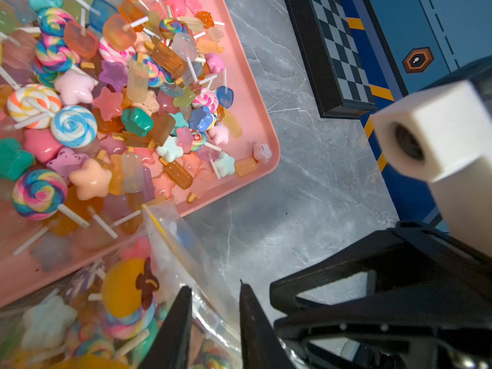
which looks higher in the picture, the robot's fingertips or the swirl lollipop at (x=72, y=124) The swirl lollipop at (x=72, y=124)
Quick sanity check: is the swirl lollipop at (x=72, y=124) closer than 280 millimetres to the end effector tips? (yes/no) Yes
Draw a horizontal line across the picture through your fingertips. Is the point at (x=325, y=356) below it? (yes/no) Yes
